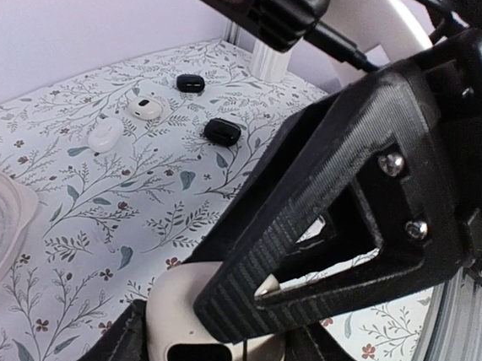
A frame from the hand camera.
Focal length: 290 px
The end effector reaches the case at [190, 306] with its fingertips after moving 0.3 inches to the left, 0.8 inches up and 0.5 inches back.
